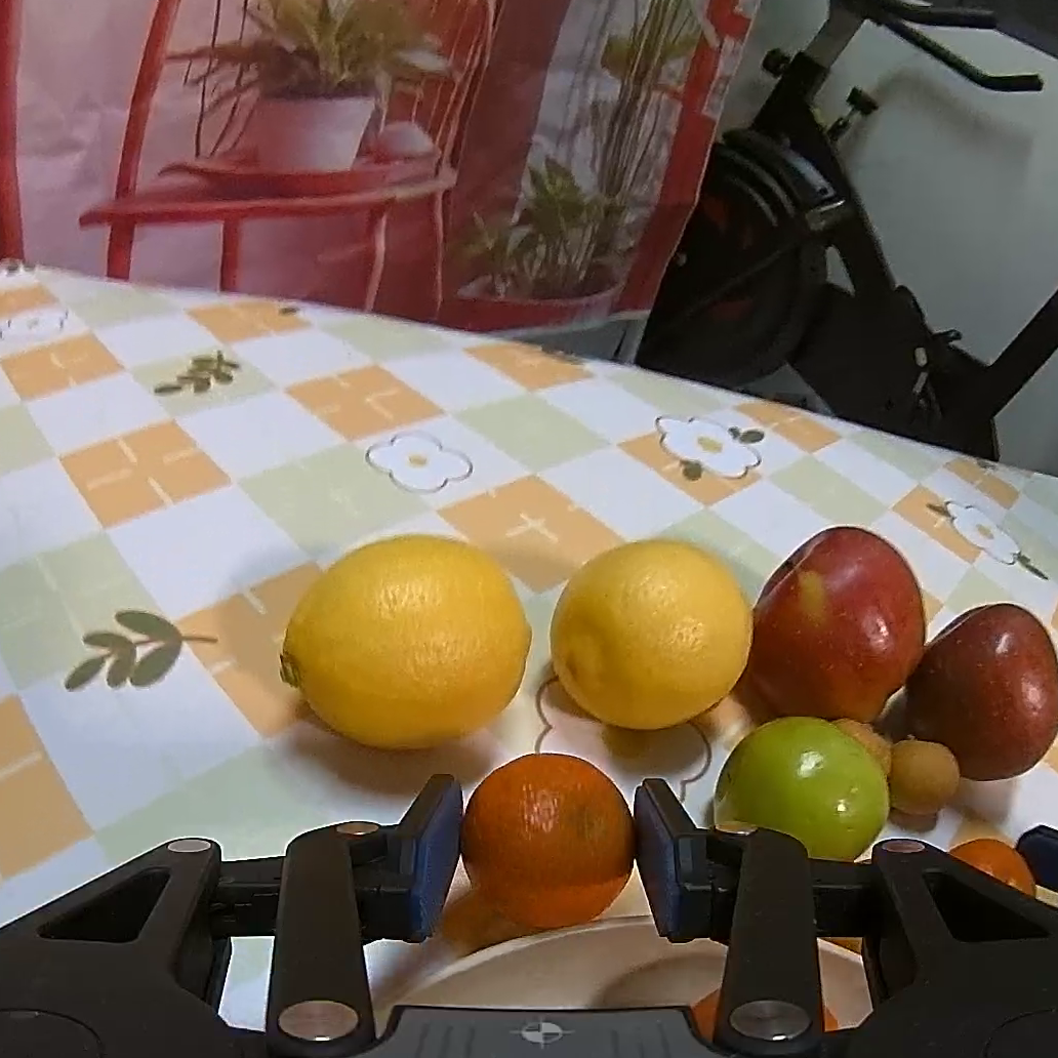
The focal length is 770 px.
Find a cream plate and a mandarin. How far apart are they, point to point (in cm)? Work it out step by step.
Cream plate: pixel (550, 968), depth ≈ 15.2 cm
Mandarin: pixel (550, 840), depth ≈ 13.7 cm
Difference across the image ≈ 3.4 cm
Depth difference = 15.2 - 13.7 = 1.5 cm
Straight-line distance = √(difference across the image² + depth difference²) = √(3.4² + 1.5²) = 3.7 cm
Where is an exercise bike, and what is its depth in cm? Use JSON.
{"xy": [856, 297], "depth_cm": 111.7}
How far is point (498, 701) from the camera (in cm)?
20.0
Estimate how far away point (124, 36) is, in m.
0.443
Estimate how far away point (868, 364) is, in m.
1.148
